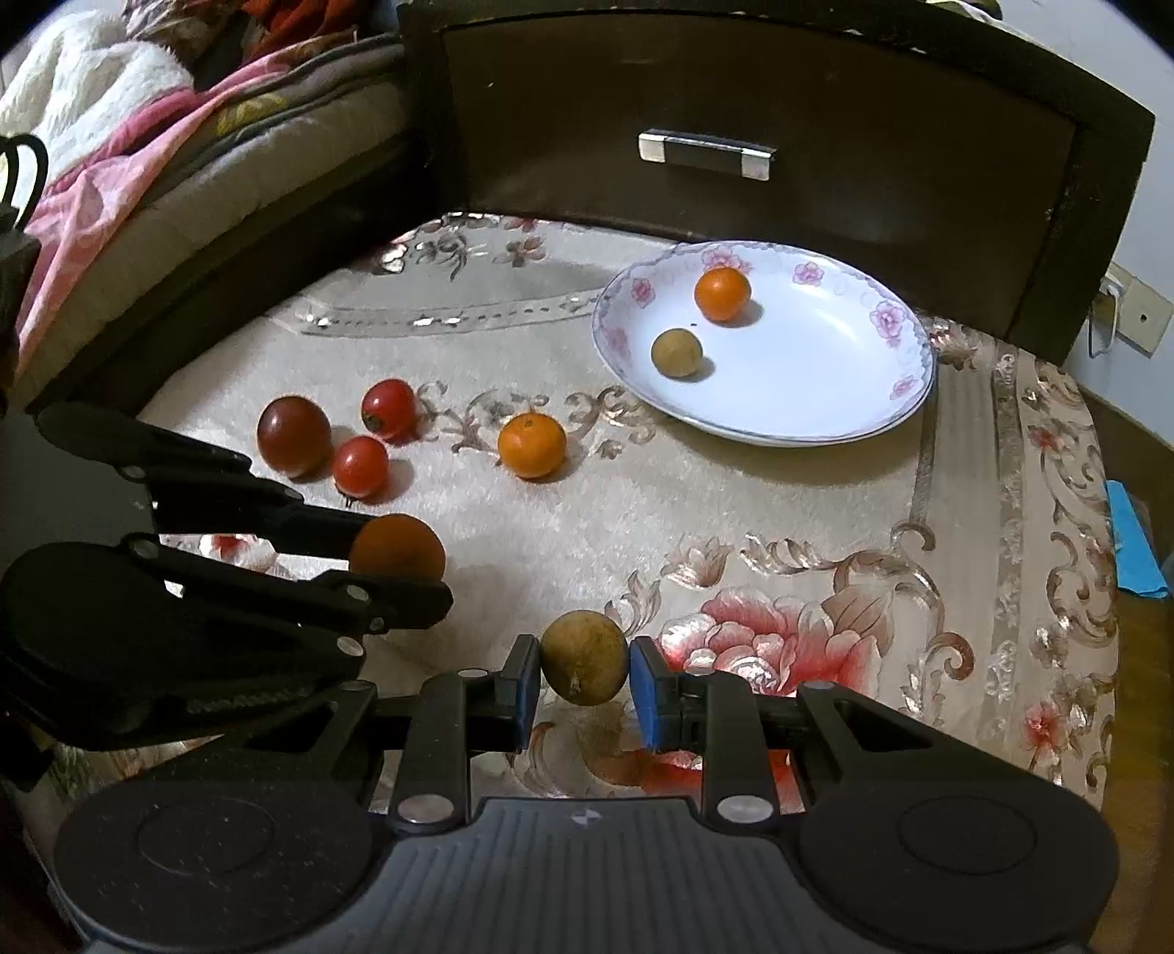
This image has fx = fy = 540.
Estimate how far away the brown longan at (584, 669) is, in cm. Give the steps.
Physical size: about 2.5 cm
Endpoints: (584, 610), (584, 707)
Size in pixels = 707 - 610 = 97 px
Distance from the camera = focal length * physical size / size in pixels = 540 * 2.5 / 97 = 13.9 cm
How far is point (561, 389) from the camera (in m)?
0.284
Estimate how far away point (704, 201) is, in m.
0.322
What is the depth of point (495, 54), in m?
0.292
